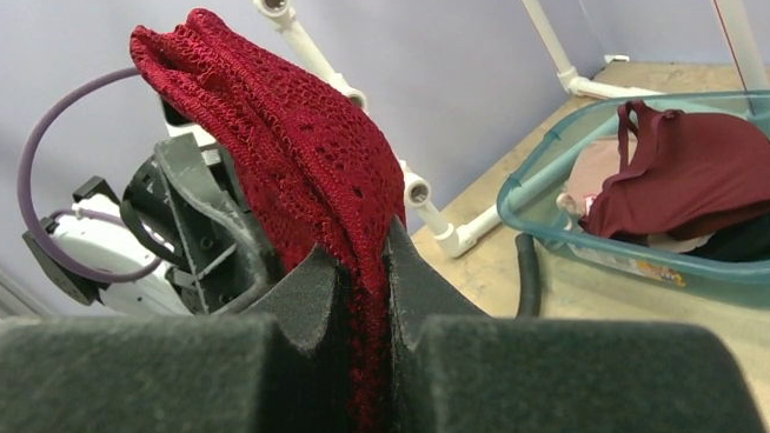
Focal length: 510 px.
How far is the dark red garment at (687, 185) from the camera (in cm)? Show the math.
Actual span ≈ 13.0 cm
Opposite edges: (680, 239), (699, 113)
Span in pixels = sqrt((699 - 680)^2 + (239 - 113)^2) = 127 px
Depth = focal length * actual span / span in pixels = 510 * 13.0 / 127 = 52.2 cm
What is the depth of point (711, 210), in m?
0.462
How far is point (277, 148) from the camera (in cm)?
11.6
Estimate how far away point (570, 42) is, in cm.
96.6
